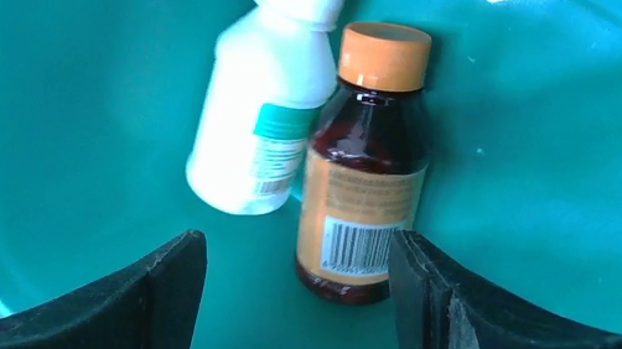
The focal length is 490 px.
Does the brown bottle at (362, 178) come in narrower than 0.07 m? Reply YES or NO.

YES

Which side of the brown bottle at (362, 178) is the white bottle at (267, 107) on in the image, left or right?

Left

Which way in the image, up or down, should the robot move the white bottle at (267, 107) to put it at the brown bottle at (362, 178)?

Down

